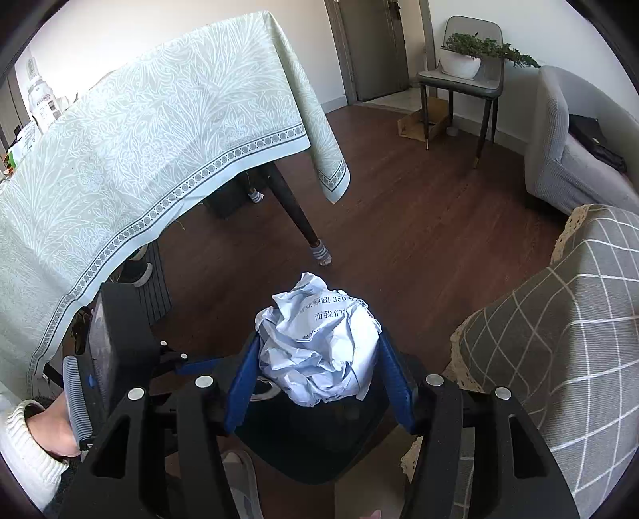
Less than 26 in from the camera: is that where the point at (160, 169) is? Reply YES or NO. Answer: YES
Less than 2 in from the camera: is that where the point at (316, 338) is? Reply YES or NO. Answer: NO
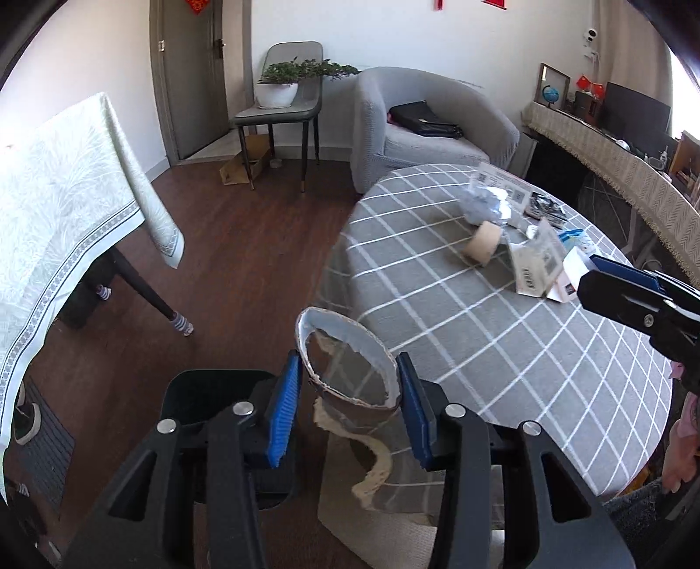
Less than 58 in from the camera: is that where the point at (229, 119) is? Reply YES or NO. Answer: NO
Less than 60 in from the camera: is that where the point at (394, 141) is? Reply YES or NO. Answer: YES
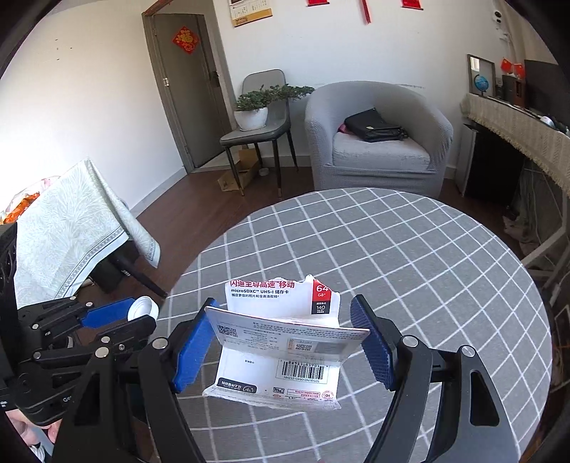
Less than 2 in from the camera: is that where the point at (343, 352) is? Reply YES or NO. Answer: NO
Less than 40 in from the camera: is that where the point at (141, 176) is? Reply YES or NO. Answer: NO
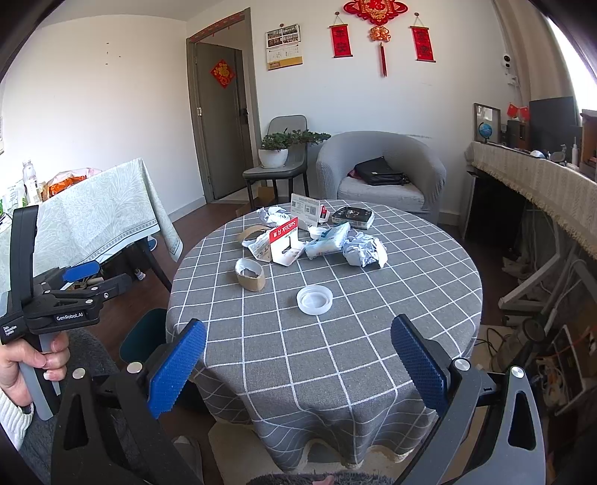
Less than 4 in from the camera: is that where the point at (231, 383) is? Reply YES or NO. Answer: NO
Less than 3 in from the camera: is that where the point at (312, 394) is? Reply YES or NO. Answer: NO
